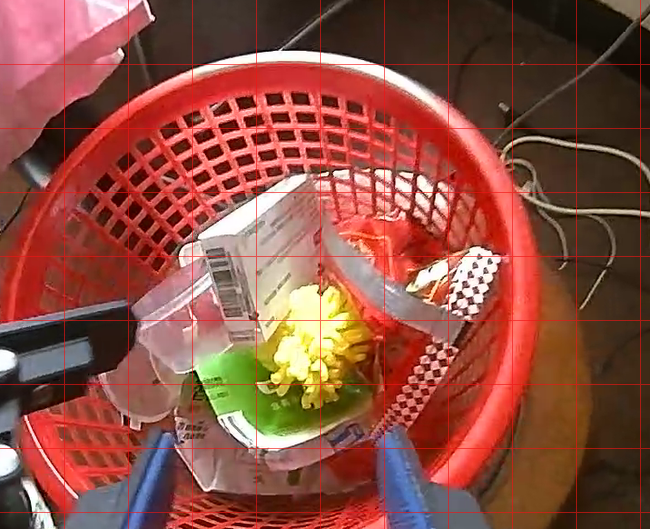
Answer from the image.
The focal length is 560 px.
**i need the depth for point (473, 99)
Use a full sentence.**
Relative to the camera, point (473, 99) sits at a depth of 82.8 cm.

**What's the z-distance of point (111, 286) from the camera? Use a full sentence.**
Point (111, 286) appears at a camera distance of 24.6 cm.

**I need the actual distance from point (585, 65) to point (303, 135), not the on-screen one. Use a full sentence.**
The distance from point (585, 65) to point (303, 135) is 77.4 cm.

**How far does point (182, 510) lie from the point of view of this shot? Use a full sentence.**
The image puts point (182, 510) at a depth of 19.8 cm.

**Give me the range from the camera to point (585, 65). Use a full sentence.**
In this image, the depth of point (585, 65) is roughly 81.9 cm.

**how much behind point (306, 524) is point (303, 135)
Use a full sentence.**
Compared with point (306, 524), point (303, 135) is farther from the lens by 5.8 cm.

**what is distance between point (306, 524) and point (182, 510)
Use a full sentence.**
Measured in 3D, the distance from point (306, 524) to point (182, 510) is 5.0 cm.

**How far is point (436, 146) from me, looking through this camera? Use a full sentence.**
Looking through the camera, point (436, 146) is about 20.0 cm away.

